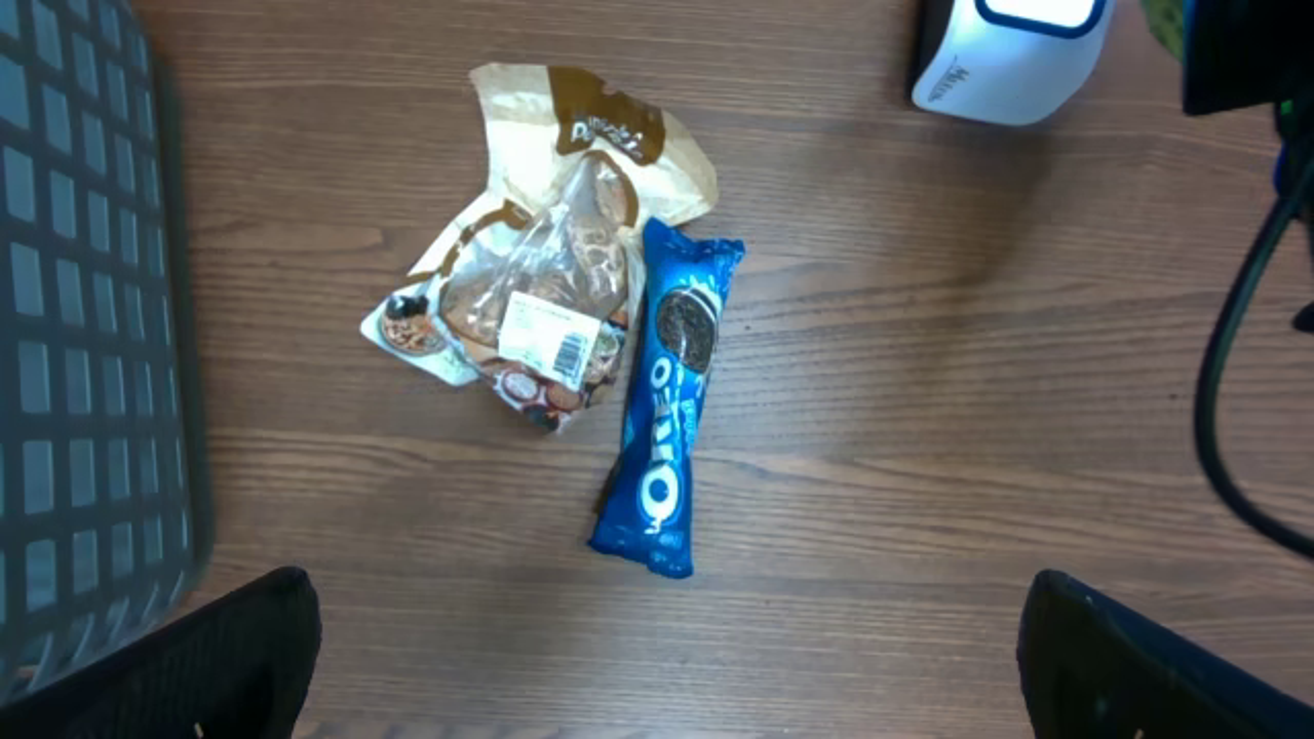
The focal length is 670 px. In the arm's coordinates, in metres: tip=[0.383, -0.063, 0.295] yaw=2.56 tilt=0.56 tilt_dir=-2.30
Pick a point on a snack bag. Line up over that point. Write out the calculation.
Snack bag: at (508, 315)
Where the gripper would land: (610, 475)
Offset right in the picture: about -0.056 m
Offset up in the picture: about 0.085 m
Picture right, in the arm's axes = (cos(yaw), sin(yaw)) = (cos(2.56), sin(2.56)) = (-0.836, 0.549)
Picture up, in the arm's axes = (-sin(yaw), cos(yaw)) = (-0.549, -0.836)
Move = offset right * picture right + offset up * picture up = -0.056 * (-0.836, 0.549) + 0.085 * (-0.549, -0.836) = (0.000, -0.102) m
Target = tip + move = (0.383, -0.063) + (0.000, -0.102) = (0.383, -0.165) m
Length of the move = sqrt(0.000^2 + (-0.102)^2) = 0.102 m
Lined up before moving (within 0.02 m)? 0.102 >= 0.02, so no
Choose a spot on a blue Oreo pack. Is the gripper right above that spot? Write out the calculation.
Blue Oreo pack: at (645, 522)
Where the gripper would land: (610, 475)
Offset right in the picture: about 0.018 m
Offset up in the picture: about -0.023 m
Picture right, in the arm's axes = (cos(yaw), sin(yaw)) = (cos(2.56), sin(2.56)) = (-0.836, 0.549)
Picture up, in the arm's axes = (-sin(yaw), cos(yaw)) = (-0.549, -0.836)
Move = offset right * picture right + offset up * picture up = 0.018 * (-0.836, 0.549) + (-0.023) * (-0.549, -0.836) = (-0.002, 0.029) m
Target = tip + move = (0.383, -0.063) + (-0.002, 0.029) = (0.381, -0.034) m
Length of the move = sqrt((-0.002)^2 + 0.029^2) = 0.029 m
Lined up (within 0.02 m)? 0.029 >= 0.02, so no
